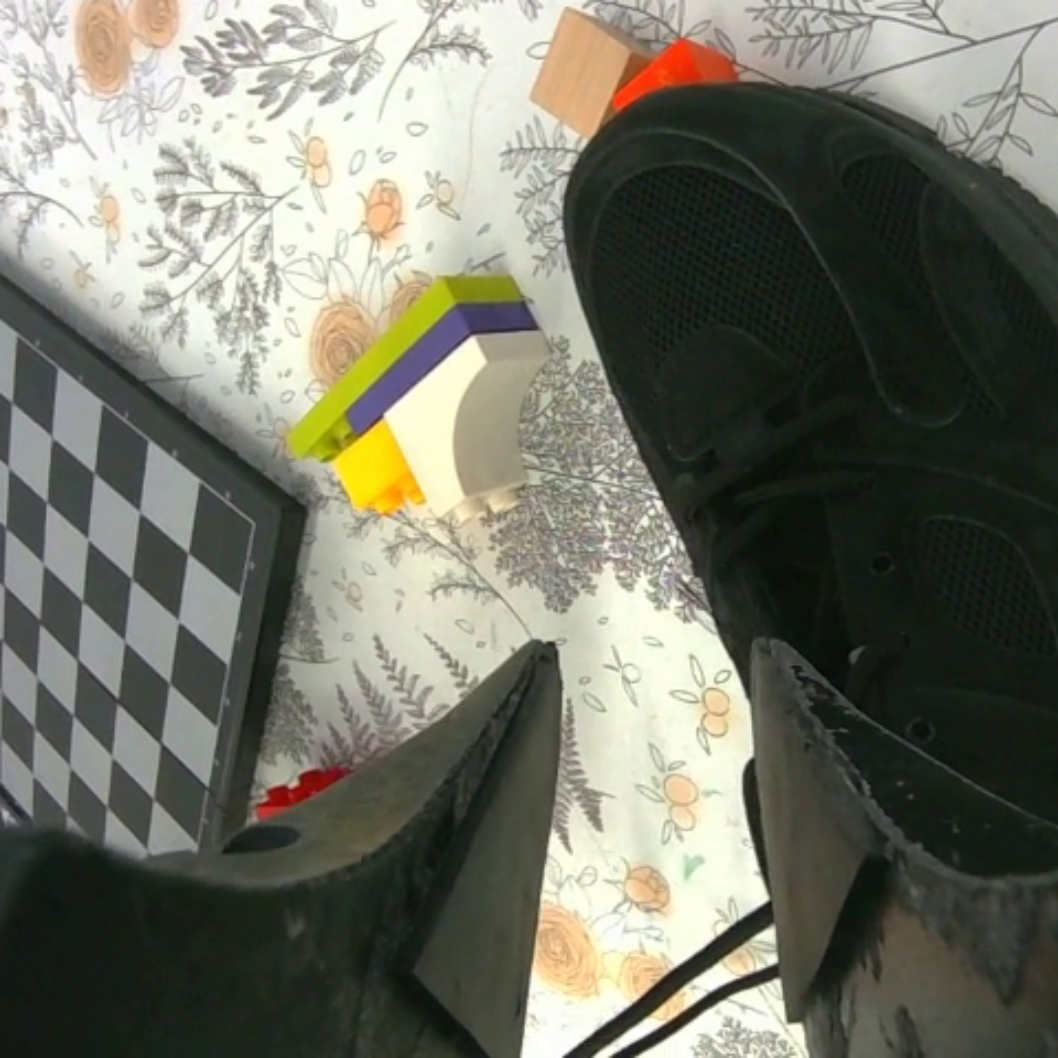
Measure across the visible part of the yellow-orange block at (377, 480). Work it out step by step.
True size ≈ 2.7 cm
Opposite edges: (358, 440), (394, 513)
Apparent size = sqrt((394 - 358)^2 + (513 - 440)^2) = 81 px
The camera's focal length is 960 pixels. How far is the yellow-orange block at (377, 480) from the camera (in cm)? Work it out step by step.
Distance from the camera = focal length * true size / apparent size = 960 * 2.7 / 81 = 32.0 cm
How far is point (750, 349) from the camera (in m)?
0.186
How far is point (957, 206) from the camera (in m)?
0.194
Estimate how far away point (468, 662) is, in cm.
35.5
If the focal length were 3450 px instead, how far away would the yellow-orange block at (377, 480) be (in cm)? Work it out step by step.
Distance from the camera = focal length * true size / apparent size = 3450 * 2.7 / 81 = 115.0 cm
